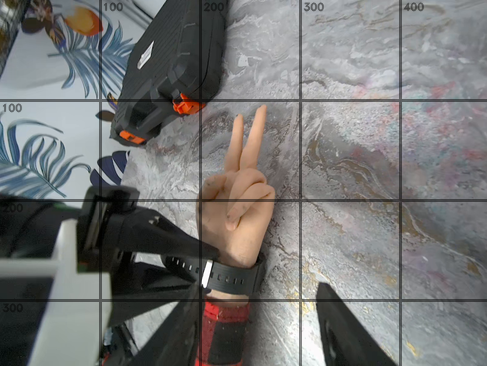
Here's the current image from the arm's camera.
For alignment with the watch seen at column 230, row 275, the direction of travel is left.
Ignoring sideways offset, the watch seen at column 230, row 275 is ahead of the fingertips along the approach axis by 6.6 cm.
